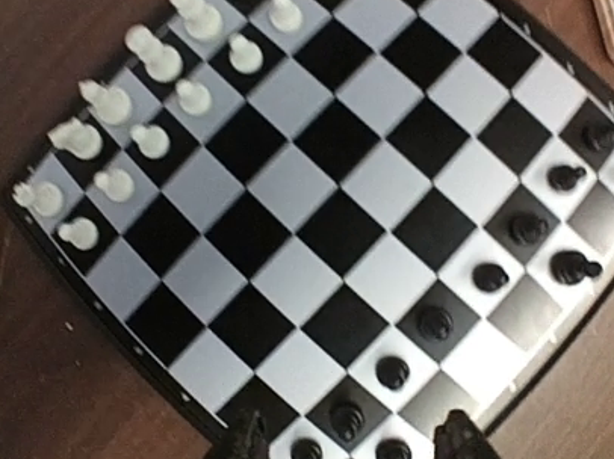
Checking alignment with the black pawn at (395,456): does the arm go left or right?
Right
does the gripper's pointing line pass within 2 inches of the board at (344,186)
Yes
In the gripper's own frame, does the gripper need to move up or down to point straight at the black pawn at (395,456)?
Down
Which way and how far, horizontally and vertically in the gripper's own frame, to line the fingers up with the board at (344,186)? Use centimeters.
Left by 0.4 centimeters, down by 2.1 centimeters
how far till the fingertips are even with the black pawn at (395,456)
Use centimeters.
7.8 centimeters
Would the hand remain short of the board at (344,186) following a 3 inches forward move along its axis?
Yes
